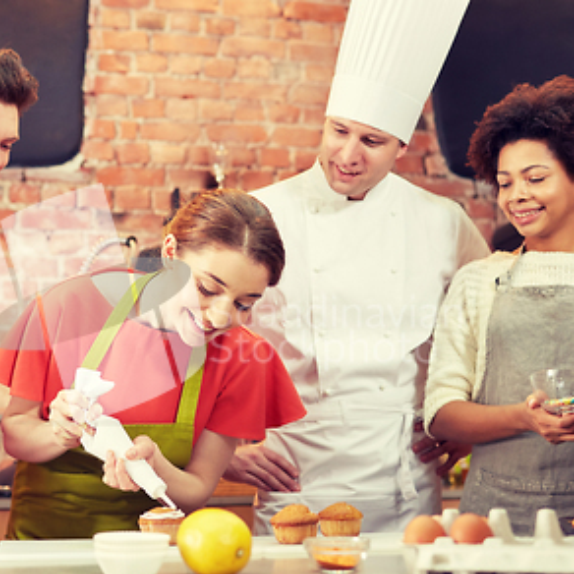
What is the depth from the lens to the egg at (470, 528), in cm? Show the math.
Edge pixels: (449, 533), (493, 533)
Physical size across the line of sight ≈ 4.6 cm
Apparent size = 493 - 449 = 44 px
Focal length ≈ 820 px
Distance from the camera = focal length × physical size / apparent size = 820 × 4.6 / 44 = 85.7 cm
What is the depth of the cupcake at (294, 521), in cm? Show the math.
Edge pixels: (269, 521), (318, 521)
Physical size across the line of sight ≈ 6.7 cm
Apparent size = 318 - 269 = 49 px
Distance from the camera = focal length × physical size / apparent size = 820 × 6.7 / 49 = 112.1 cm
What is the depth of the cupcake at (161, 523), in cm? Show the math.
Edge pixels: (139, 517), (177, 530)
Physical size across the line of sight ≈ 5.7 cm
Apparent size = √((177 - 139)² + (530 - 517)²) = 40 px
Distance from the camera = focal length × physical size / apparent size = 820 × 5.7 / 40 = 116.8 cm
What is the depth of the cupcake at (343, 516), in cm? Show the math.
Edge pixels: (318, 518), (362, 518)
Physical size across the line of sight ≈ 6.4 cm
Apparent size = 362 - 318 = 44 px
Distance from the camera = focal length × physical size / apparent size = 820 × 6.4 / 44 = 119.3 cm
